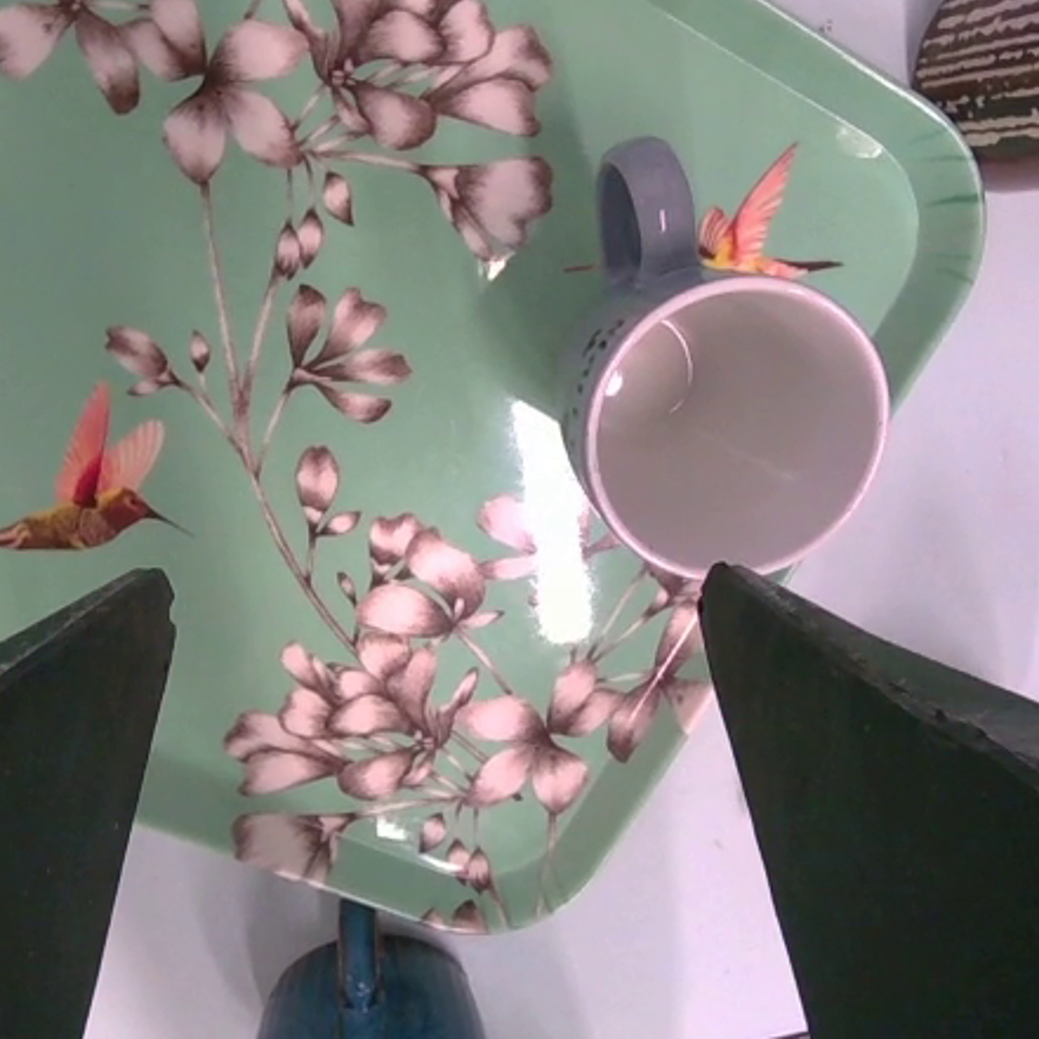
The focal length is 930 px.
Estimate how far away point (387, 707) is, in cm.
31.4
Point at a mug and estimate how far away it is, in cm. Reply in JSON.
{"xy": [726, 401], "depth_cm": 26.1}
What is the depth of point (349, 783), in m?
0.322
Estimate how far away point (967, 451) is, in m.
0.305
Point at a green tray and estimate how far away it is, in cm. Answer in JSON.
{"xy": [434, 686], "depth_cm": 31.3}
